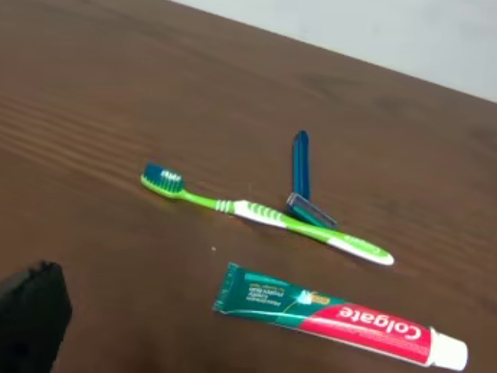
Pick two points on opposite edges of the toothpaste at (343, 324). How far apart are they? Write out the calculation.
Physical span ≈ 2.1 cm
Endpoints: (338, 340), (350, 303)
Apparent span = sqrt((350 - 338)^2 + (340 - 303)^2) = 39 px
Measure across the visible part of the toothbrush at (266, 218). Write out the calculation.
Physical span ≈ 18.5 cm
Endpoints: (144, 174), (391, 264)
Apparent span = sqrt((391 - 144)^2 + (264 - 174)^2) = 263 px
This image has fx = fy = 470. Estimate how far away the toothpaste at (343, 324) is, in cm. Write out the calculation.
Distance = focal length * physical span / apparent span = 470 * 2.1 / 39 = 25.3 cm
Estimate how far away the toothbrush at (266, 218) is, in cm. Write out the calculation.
Distance = focal length * physical span / apparent span = 470 * 18.5 / 263 = 33.1 cm
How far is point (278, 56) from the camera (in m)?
0.561
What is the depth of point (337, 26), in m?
0.600
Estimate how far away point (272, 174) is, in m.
0.379
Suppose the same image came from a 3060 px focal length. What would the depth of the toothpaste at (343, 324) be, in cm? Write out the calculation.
Distance = focal length * physical span / apparent span = 3060 * 2.1 / 39 = 164.8 cm
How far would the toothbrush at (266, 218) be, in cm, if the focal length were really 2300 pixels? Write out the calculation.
Distance = focal length * physical span / apparent span = 2300 * 18.5 / 263 = 161.8 cm
